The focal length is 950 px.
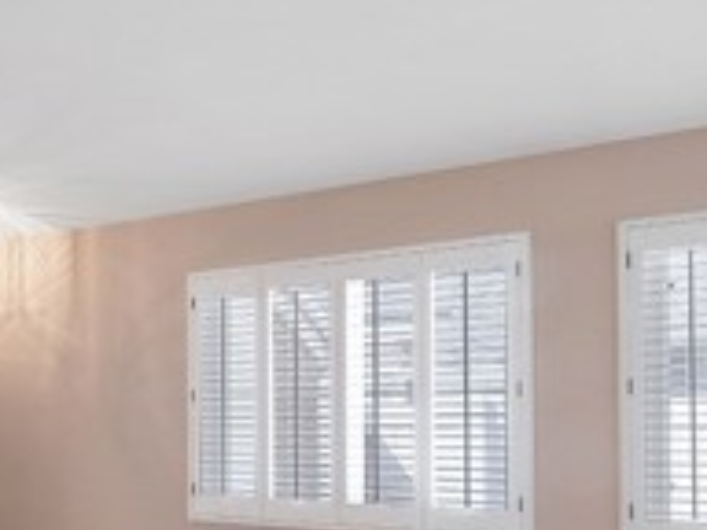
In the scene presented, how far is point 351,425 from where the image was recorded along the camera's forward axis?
5058mm

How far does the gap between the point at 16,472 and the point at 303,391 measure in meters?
2.18

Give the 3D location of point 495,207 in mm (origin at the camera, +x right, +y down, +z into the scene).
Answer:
(604, -238, 4880)

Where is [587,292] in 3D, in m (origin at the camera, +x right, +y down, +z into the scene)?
(0.97, 0.16, 4.63)

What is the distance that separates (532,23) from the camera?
3.79 m

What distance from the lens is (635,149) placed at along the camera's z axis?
466cm

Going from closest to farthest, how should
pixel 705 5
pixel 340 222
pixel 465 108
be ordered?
pixel 705 5
pixel 465 108
pixel 340 222

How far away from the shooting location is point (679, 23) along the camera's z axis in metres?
3.79

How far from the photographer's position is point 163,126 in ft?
15.2

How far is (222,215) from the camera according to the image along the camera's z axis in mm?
5610

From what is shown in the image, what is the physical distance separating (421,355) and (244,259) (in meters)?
1.20

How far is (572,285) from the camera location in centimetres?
466

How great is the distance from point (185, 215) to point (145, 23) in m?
2.01

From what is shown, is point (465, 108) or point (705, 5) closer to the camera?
point (705, 5)

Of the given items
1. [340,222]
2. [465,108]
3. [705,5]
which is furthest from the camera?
[340,222]

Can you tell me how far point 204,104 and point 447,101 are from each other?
104cm

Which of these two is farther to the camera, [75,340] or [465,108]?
[75,340]

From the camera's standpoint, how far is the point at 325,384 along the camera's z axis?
514 centimetres

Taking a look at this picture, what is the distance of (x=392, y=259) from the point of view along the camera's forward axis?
507 cm

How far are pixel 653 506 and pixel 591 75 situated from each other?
180 cm

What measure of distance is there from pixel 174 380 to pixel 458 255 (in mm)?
1804

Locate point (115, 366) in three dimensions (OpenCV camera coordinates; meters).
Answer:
(-1.48, 0.62, 5.75)

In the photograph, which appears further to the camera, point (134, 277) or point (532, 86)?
point (134, 277)
